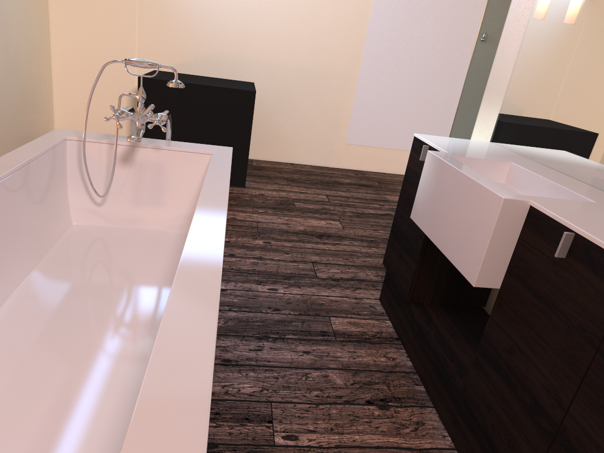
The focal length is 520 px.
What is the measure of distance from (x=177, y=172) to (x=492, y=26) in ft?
12.3

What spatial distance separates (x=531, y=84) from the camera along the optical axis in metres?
2.11

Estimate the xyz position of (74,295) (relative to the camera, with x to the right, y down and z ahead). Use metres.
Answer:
(-0.75, 0.16, 1.73)

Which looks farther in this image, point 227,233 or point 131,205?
point 227,233

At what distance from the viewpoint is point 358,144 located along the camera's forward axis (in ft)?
17.7

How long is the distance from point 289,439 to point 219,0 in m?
4.24

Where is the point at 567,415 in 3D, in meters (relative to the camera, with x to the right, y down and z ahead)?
(0.60, 0.38, 1.17)

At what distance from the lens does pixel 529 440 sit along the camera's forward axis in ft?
4.27

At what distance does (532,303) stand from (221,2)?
436 cm

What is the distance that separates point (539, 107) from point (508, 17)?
0.61 m

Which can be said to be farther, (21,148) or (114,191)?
(114,191)

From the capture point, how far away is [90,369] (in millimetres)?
1391

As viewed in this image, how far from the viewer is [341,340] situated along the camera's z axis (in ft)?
7.41

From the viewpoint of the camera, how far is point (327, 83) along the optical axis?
5108 mm

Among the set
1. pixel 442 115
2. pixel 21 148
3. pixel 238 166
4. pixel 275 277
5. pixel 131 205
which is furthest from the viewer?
pixel 442 115

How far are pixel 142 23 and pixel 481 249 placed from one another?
4.32 meters

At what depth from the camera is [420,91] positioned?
5223mm

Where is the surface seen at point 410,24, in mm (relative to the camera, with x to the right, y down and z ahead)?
(1029, -2120, 4970)

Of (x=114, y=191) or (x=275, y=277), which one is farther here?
(x=275, y=277)

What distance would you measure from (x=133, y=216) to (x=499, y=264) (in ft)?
5.26

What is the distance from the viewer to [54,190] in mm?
2138

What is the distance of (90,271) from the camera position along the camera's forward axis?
191 cm

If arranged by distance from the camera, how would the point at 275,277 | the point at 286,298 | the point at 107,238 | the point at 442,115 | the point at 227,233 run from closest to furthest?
the point at 107,238
the point at 286,298
the point at 275,277
the point at 227,233
the point at 442,115
